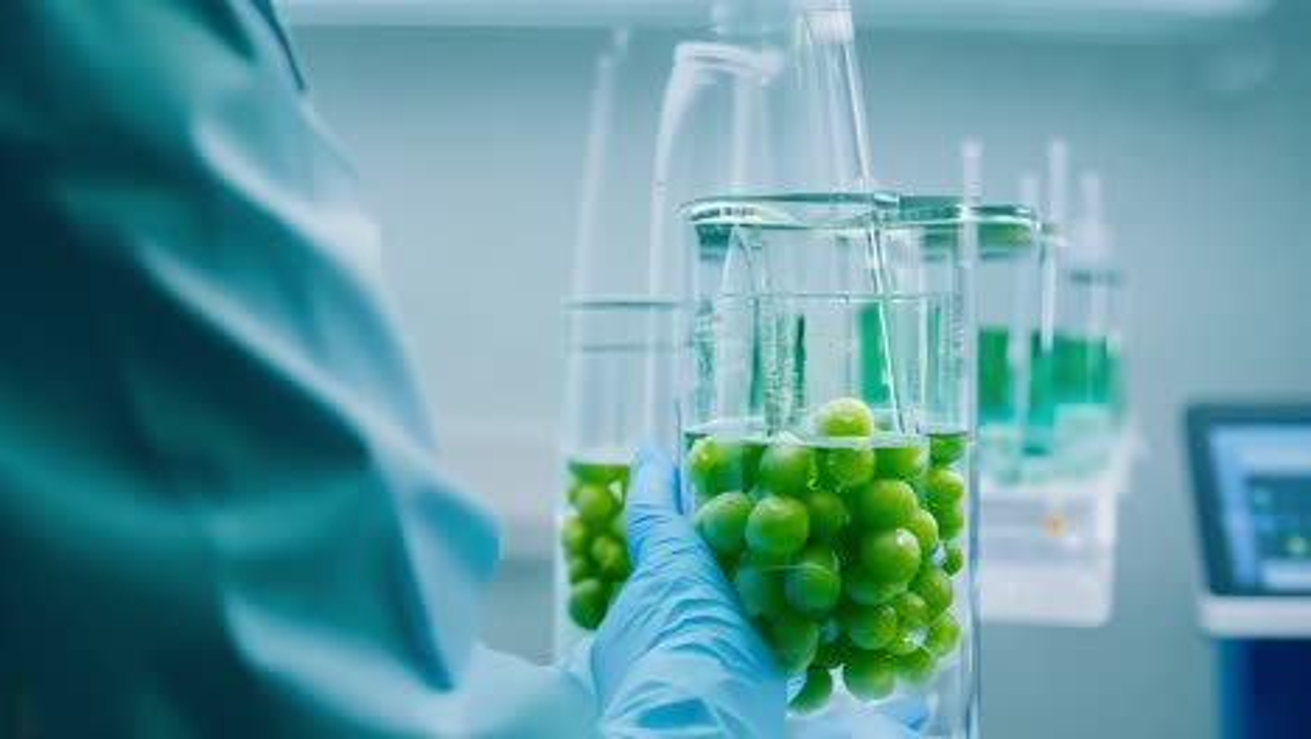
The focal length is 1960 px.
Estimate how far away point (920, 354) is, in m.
0.659
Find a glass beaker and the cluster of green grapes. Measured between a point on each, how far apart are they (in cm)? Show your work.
Glass beaker: pixel (606, 443), depth ≈ 88.3 cm
Cluster of green grapes: pixel (838, 547), depth ≈ 61.6 cm
Offset across the image ≈ 8.3 cm
Depth offset = 88.3 - 61.6 = 26.7 cm
Total distance = √(offset across the image² + depth offset²) = √(8.3² + 26.7²) = 28.0 cm
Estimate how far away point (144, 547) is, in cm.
53.2
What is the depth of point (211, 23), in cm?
56.0
